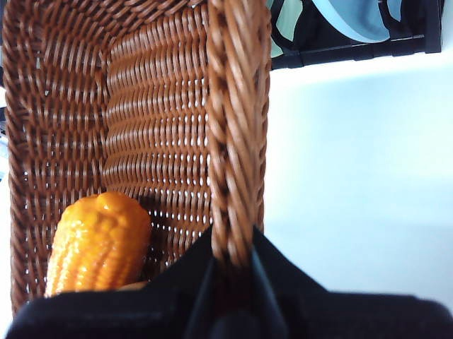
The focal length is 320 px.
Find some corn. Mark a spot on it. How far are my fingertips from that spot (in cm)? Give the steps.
Where the fingertips would meet: pixel (234, 244), depth ≈ 12.3 cm
Corn: pixel (100, 244), depth ≈ 17.2 cm
Ahead = object depth - fingertip depth = 17.2 - 12.3 = 4.9 cm
Right of the fingertips ≈ -7.2 cm
Down from the fingertips ≈ 1.1 cm
Total distance = √(ahead² + right² + down²) = √(4.9² + (-7.2)² + 1.1²) = 8.8 cm
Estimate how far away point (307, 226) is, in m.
0.364
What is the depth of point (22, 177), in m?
0.214
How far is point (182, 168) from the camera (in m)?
0.194
